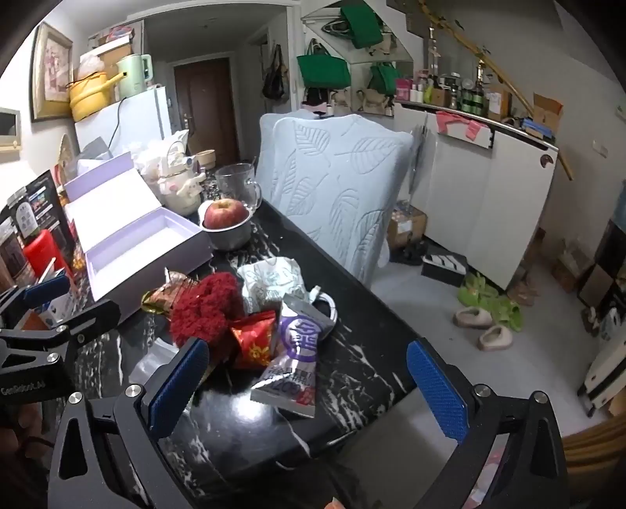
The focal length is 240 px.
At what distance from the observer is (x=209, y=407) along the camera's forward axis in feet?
0.680

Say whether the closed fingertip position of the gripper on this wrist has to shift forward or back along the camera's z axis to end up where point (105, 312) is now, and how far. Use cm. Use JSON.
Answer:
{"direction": "back", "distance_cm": 2.2}

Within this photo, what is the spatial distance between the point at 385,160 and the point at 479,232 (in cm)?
122.3

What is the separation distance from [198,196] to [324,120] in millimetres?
391

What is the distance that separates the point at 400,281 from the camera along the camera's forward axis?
4.569 feet

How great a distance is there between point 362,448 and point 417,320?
719 mm

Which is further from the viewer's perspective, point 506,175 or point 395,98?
point 395,98

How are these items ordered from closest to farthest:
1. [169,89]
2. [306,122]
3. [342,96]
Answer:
[306,122]
[342,96]
[169,89]

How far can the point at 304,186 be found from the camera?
1.990 ft

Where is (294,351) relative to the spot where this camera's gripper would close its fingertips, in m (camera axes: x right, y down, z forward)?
(-0.013, 0.043, 0.088)

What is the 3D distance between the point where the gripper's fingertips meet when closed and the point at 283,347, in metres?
0.115

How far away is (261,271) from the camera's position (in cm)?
30.0

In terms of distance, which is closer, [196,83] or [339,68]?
[339,68]

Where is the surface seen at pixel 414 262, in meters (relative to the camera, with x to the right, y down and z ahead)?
(0.713, -0.035, 1.510)

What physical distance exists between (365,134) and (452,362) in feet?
3.411

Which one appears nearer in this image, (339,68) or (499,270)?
(499,270)

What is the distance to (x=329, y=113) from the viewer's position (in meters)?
1.776

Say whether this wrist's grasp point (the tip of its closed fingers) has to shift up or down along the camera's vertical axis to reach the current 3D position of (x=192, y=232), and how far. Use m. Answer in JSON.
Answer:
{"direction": "up", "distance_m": 0.102}

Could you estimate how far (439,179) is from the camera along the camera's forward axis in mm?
1331

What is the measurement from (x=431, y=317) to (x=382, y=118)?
1.846 metres

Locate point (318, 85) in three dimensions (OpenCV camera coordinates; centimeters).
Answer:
(8.5, -148.7, 156.6)

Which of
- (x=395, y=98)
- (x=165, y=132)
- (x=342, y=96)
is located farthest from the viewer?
(x=342, y=96)

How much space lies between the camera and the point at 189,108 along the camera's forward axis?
9.364ft

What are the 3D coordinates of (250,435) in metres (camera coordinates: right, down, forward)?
(-0.055, 0.162, 0.187)

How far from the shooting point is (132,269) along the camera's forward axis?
0.391 metres

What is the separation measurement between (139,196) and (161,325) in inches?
14.96

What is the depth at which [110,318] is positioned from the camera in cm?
11.1
